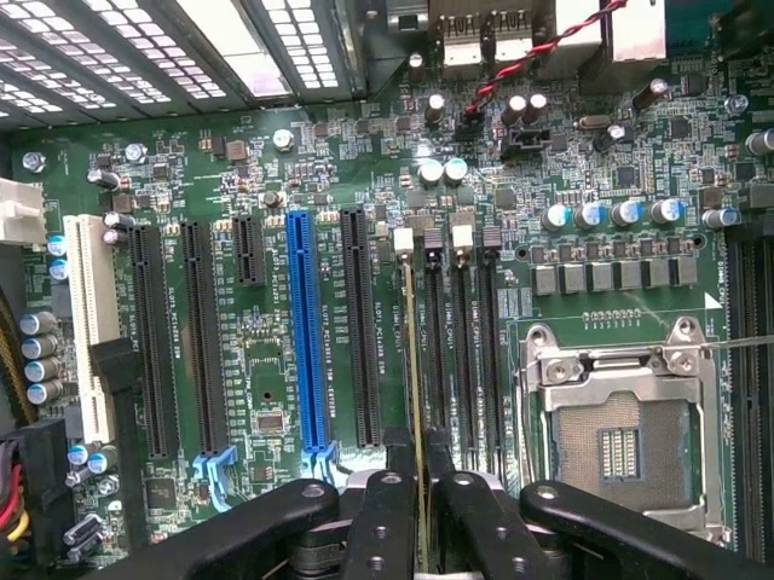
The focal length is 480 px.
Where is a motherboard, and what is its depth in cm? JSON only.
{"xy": [323, 274], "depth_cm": 18.6}
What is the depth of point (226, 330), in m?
0.189
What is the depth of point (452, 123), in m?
0.182
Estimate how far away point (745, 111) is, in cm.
17.8
